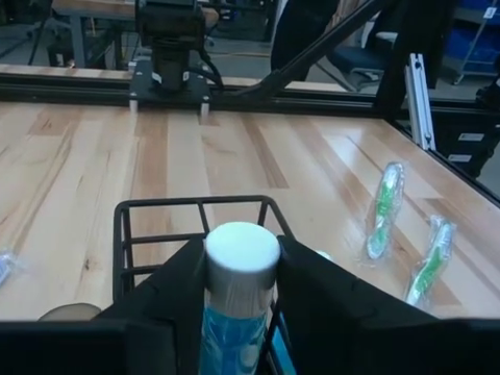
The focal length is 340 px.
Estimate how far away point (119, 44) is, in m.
2.61
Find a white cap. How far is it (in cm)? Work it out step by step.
Location: (243, 248)
Opposite edges: (242, 222), (242, 317)
Apparent size = 317 - 222 = 95 px
Physical size ≈ 2.8 cm
Distance = focal length * physical size / apparent size = 340 * 2.8 / 95 = 10.0 cm
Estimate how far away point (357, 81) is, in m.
2.32
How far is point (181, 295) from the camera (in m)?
0.07
